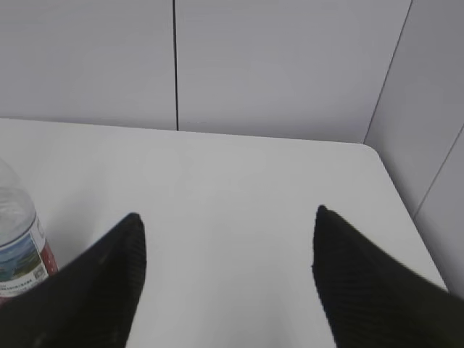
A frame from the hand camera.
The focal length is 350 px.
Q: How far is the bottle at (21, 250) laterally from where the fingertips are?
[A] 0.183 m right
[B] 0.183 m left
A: B
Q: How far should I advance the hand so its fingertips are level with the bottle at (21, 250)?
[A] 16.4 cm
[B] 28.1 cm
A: A
